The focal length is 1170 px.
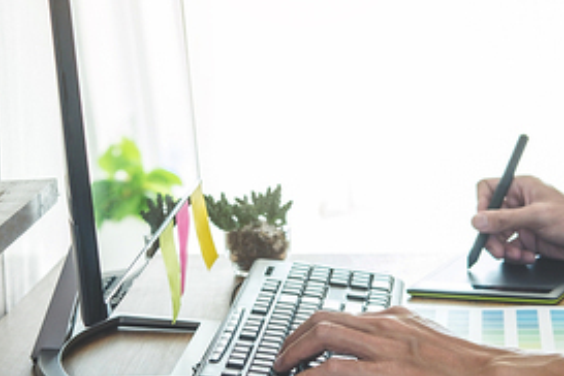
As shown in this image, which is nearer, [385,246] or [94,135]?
[94,135]

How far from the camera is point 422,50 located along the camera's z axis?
2.88m

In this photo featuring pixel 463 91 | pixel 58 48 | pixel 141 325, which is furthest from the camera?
pixel 463 91

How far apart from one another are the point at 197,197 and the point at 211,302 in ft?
0.49

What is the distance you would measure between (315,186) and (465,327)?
159cm

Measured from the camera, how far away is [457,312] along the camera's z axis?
1461 mm

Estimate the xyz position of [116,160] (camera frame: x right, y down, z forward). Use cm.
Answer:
(-17, -3, 122)

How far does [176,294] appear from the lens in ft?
4.35

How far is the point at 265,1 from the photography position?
289cm

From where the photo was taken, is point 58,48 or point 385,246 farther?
point 385,246

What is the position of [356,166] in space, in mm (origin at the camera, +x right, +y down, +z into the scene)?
(189, -55, 2956)

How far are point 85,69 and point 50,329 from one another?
36 centimetres

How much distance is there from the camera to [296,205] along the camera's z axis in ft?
9.77

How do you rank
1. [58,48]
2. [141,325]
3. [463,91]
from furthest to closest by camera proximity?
1. [463,91]
2. [141,325]
3. [58,48]

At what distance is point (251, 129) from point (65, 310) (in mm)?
1633

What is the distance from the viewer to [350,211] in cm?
298

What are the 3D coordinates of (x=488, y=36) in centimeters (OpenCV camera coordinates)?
(51, -38, 287)

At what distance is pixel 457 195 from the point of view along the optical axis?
2.95 m

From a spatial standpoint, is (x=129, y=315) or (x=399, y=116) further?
(x=399, y=116)

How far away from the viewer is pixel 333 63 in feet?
9.53

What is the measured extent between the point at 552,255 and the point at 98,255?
0.76m

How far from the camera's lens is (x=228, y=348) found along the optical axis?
1.23m

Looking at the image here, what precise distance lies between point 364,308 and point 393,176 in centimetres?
156
